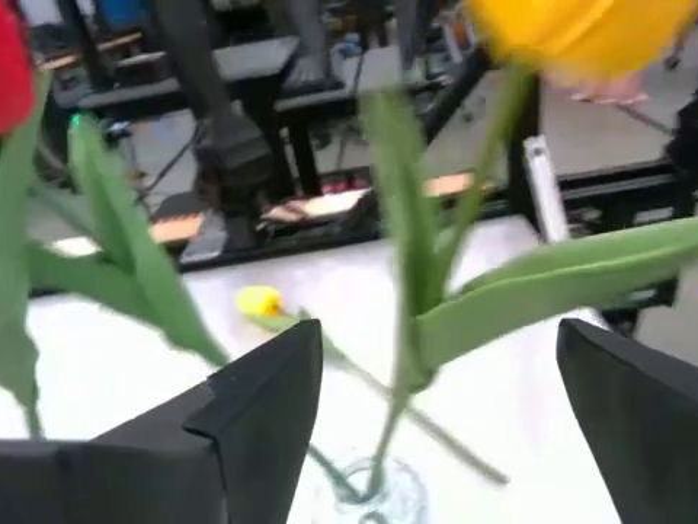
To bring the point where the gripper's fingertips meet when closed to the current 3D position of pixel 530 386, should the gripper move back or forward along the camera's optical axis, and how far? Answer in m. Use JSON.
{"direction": "forward", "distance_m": 0.253}

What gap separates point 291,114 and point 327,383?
0.87m

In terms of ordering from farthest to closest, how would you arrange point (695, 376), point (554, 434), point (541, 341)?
1. point (541, 341)
2. point (554, 434)
3. point (695, 376)

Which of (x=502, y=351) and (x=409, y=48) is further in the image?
(x=502, y=351)

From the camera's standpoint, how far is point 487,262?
0.52m

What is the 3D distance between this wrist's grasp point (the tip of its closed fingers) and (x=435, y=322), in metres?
0.01

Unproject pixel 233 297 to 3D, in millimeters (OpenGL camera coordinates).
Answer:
(-132, -41, -560)

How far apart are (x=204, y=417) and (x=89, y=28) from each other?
1.32m

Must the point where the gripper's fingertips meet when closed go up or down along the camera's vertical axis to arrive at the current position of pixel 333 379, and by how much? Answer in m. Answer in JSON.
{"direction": "down", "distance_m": 0.082}

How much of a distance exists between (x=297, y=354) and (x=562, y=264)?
0.06m

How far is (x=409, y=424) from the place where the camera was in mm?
357

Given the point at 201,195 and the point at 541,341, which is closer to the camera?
the point at 541,341

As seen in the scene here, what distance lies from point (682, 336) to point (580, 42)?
174.1cm

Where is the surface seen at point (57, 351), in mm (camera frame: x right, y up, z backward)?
(-312, -96, -536)

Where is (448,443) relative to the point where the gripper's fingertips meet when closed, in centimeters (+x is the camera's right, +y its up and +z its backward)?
(5.1, -11.1, -22.7)

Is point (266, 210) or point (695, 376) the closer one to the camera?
point (695, 376)

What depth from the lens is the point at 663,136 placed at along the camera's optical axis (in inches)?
111.19

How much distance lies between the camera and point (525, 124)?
1.761 ft

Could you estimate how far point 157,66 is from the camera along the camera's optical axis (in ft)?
3.81

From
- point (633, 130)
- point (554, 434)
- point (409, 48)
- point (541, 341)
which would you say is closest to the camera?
point (409, 48)

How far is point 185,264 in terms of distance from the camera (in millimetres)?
626

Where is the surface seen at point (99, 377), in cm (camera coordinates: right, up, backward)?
(-24.2, -11.3, -48.3)

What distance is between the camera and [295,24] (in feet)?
0.82

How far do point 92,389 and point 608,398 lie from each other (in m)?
0.49

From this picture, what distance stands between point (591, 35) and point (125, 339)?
1.801ft

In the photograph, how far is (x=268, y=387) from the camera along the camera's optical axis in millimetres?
77

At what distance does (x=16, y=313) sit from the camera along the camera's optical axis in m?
0.15
